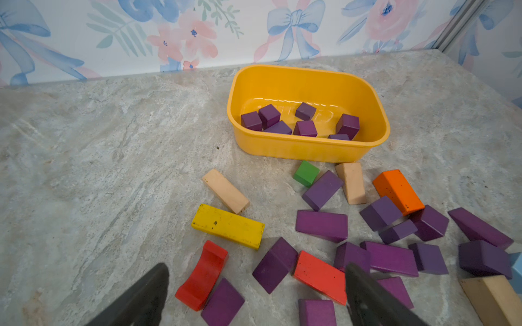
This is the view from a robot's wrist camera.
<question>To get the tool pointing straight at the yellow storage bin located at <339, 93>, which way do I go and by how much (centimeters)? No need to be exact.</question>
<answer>Adjust 16 cm right and 4 cm up.</answer>
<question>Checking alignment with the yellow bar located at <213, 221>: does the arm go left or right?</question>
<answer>That's left.</answer>
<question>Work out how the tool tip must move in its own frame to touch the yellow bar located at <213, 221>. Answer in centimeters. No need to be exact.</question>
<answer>Move 6 cm left, 8 cm down and 12 cm forward.</answer>
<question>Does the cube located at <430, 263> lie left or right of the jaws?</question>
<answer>Going by the photo, right.</answer>
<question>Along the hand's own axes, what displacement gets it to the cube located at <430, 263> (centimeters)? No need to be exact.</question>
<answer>Using the gripper's own axes, the move from the fingertips to the cube located at <430, 263> is 21 cm right, 11 cm down and 9 cm forward.</answer>
